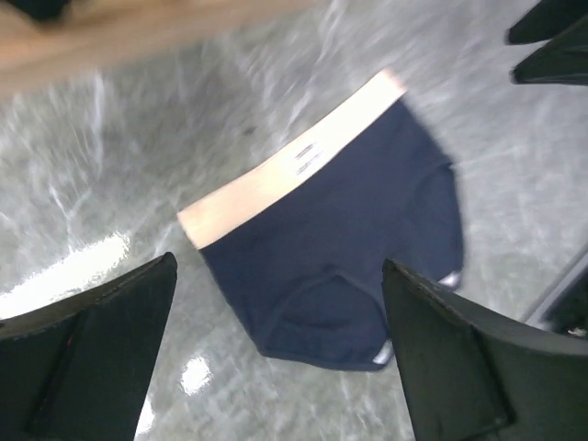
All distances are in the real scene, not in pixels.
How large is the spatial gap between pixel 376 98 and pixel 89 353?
0.38 m

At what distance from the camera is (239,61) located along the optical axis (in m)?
0.35

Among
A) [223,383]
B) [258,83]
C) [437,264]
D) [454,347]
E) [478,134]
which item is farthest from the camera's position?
[478,134]

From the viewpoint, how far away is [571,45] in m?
0.25

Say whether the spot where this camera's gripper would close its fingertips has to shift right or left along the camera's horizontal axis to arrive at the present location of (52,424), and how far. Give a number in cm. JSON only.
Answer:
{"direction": "left", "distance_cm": 4.6}

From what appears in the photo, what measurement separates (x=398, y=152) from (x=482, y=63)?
0.20 metres

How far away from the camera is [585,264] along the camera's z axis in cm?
49.0

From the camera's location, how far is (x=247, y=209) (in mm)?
329

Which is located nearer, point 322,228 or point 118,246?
point 118,246

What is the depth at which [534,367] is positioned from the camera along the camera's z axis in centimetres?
5.6

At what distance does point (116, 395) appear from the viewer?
0.10m

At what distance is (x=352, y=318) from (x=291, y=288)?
0.07 meters

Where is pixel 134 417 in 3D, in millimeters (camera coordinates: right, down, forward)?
(-50, 62, 114)

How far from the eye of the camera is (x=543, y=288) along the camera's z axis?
45.8 centimetres

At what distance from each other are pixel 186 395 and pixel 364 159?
0.922 ft

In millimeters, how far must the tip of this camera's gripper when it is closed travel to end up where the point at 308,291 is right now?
200

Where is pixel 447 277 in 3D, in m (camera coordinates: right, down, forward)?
(0.174, 0.061, 0.402)

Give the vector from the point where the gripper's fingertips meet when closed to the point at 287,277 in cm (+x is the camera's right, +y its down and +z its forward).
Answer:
(0.1, 3.3, 18.6)

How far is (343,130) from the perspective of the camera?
0.38 m

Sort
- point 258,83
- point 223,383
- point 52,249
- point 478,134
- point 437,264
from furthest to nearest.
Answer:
point 478,134
point 437,264
point 258,83
point 223,383
point 52,249

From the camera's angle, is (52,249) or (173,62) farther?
(173,62)

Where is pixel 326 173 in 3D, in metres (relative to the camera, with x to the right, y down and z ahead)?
(0.034, -0.050, 0.364)

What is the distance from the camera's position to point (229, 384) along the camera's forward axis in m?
0.31

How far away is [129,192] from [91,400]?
237mm

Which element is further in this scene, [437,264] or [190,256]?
[437,264]

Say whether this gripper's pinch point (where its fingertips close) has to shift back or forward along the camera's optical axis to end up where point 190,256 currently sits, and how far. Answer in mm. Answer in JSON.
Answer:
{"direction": "forward", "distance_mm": 161}

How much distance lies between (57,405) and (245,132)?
0.956 ft
